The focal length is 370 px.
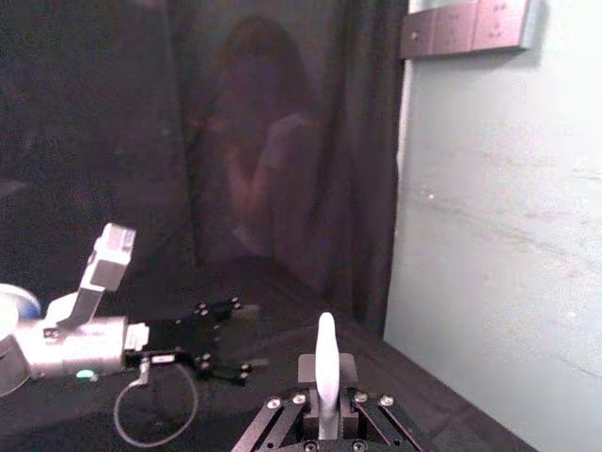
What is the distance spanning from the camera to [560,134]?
2.035 feet

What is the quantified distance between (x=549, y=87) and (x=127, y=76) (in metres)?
0.75

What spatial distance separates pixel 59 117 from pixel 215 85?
293 mm

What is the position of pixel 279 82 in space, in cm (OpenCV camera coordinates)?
(-4.4, -31.3, 80.1)

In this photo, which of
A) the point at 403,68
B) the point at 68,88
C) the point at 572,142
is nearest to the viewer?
the point at 572,142

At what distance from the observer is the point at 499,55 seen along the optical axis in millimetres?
681

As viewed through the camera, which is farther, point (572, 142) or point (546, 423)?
point (546, 423)

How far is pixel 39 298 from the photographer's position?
2.498 ft

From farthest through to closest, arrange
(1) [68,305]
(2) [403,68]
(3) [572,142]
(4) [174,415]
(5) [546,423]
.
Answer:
(2) [403,68], (5) [546,423], (3) [572,142], (4) [174,415], (1) [68,305]

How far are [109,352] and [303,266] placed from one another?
630 mm

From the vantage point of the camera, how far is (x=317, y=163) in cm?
88.6

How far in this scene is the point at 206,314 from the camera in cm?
44.2

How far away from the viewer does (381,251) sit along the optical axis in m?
0.94

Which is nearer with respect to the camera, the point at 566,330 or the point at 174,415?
the point at 174,415

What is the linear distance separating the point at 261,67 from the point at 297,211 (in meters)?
0.34

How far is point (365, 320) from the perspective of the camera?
3.299ft

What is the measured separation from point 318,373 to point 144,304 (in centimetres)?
66.5

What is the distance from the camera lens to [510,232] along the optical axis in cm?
71.5

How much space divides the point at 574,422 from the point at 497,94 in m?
0.62

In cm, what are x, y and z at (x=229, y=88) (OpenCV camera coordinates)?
(-14.7, -28.9, 76.9)

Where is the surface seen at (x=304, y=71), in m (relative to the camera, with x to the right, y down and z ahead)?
(0.009, -0.340, 0.806)

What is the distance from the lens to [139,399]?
47.8 cm

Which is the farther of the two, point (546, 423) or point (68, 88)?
point (546, 423)
